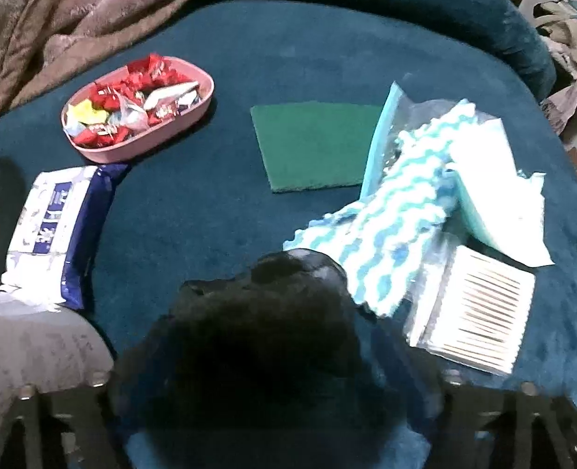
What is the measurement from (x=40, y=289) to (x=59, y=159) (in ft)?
0.46

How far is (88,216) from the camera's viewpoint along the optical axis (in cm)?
16.2

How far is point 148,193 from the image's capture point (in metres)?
0.19

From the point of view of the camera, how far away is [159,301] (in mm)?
159

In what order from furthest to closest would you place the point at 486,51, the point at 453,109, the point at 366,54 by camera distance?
1. the point at 486,51
2. the point at 366,54
3. the point at 453,109

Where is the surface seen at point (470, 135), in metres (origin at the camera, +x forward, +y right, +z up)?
(0.158, 0.124, 0.068)

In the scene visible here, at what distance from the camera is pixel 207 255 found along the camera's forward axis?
0.18m

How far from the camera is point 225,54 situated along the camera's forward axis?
291 mm

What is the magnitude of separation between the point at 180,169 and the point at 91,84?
0.16 metres

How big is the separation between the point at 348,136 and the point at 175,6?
36.5cm

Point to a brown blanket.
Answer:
(70, 3)

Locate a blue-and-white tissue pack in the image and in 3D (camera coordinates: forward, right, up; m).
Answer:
(51,231), at (0.146, -0.161, 0.003)

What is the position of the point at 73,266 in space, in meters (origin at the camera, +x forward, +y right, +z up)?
(0.143, -0.136, -0.019)

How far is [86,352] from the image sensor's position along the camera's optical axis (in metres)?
0.11

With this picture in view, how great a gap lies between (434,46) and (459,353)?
517 millimetres

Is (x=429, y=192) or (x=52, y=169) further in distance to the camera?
(x=52, y=169)

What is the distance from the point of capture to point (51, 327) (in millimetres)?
95

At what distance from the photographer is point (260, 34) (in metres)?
0.32

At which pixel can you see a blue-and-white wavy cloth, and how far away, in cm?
(392, 231), 14.2 cm
